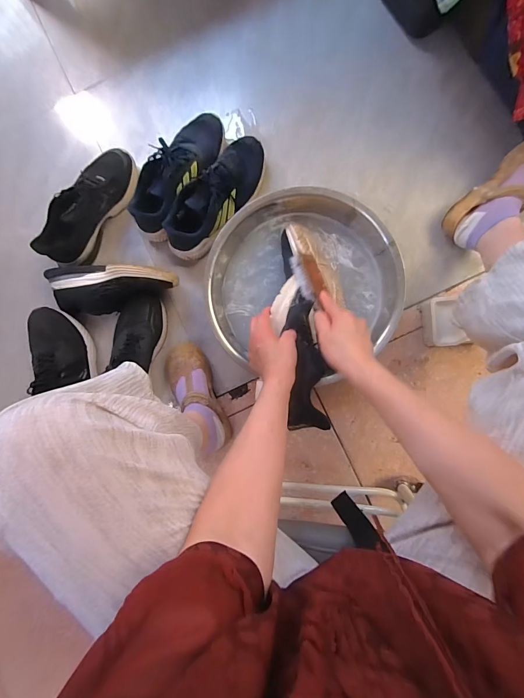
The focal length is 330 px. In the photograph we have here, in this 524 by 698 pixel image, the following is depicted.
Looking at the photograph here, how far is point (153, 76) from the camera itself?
78.2 centimetres

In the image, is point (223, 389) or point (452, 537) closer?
point (452, 537)

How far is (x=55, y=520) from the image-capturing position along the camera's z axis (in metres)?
0.263

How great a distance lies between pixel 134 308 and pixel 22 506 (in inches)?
20.25

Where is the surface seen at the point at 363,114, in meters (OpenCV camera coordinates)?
(0.227, -0.526, 0.743)

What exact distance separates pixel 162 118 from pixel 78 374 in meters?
0.625

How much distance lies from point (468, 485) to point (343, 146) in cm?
73.9

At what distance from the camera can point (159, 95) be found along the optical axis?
0.780 meters

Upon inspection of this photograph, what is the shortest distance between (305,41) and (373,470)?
0.997m

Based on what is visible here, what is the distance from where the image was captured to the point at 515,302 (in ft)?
1.516

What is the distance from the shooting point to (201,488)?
1.266 ft

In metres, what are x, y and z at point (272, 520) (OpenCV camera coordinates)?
(0.012, 0.185, 0.356)

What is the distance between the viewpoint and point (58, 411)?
0.289 meters

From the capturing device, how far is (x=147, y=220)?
27.79 inches

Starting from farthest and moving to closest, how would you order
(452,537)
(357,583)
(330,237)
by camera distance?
(330,237) → (452,537) → (357,583)

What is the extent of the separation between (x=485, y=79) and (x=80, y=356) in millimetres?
1063

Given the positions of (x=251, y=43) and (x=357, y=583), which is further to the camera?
(x=251, y=43)

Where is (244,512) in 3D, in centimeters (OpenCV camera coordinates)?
(-1.8, 16.8, 34.0)

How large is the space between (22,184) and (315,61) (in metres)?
0.754

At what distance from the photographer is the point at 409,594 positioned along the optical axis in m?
0.241

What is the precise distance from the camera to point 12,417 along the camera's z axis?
0.280 metres

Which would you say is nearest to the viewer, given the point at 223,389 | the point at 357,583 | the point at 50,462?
the point at 50,462

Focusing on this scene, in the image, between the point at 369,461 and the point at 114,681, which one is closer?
the point at 114,681
